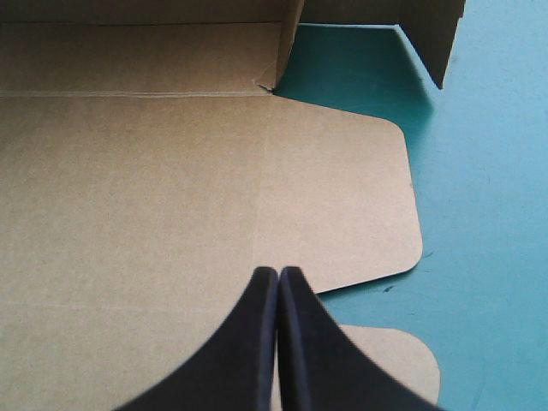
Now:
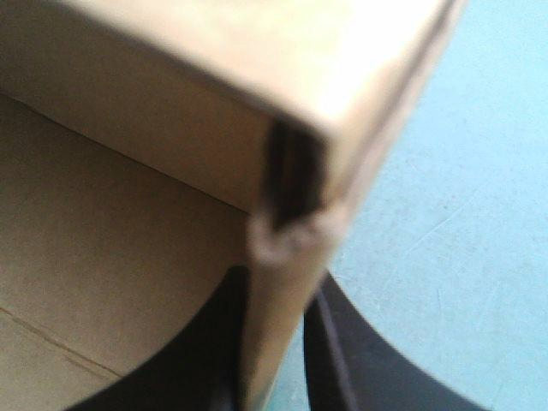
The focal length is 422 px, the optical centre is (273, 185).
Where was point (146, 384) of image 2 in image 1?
on the gripper
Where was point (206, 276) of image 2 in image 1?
[187, 66]
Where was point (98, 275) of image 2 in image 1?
[124, 79]
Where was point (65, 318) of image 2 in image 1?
[110, 98]
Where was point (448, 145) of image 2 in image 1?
out of view
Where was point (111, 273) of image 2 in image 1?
[131, 76]
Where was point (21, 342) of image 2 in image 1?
[88, 111]
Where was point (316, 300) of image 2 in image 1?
on the gripper
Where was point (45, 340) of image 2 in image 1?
[102, 108]
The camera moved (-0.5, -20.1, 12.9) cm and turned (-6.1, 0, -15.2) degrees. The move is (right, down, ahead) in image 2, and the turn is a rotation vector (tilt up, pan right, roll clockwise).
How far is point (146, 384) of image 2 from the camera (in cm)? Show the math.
Same point in image 1: it moves with the camera, so can't triangulate
Estimated depth ≈ 6.5 cm
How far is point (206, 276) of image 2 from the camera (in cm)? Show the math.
Same point in image 1: (187, 66)
Lens distortion: small
Without the rotation = (187, 66) rotated by (6.1, 0, 15.2) degrees = (225, -3)
Shift in y = -3 − 276 = -279 px
Pixels from centre = -3 − 185 = -188 px
Depth = (focal length × move down − pixels from centre × move ahead) ÷ shift = (422 × (-20.1) − (-188) × 12.9) ÷ (-279) = (-8482.2 − (-2425.2)) ÷ (-279) = -6057 ÷ (-279) = 21.7 cm
